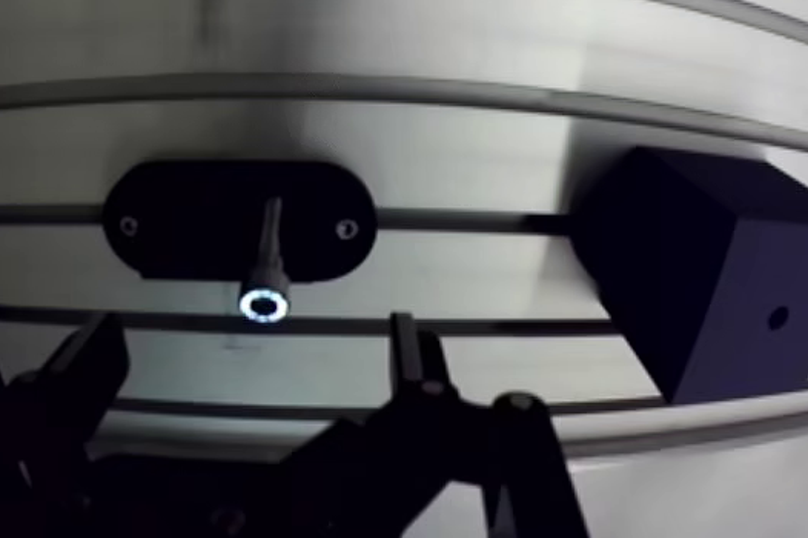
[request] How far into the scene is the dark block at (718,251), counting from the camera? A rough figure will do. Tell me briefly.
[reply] The dark block at (718,251) sits about 16 cm away.
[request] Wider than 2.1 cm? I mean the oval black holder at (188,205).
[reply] yes
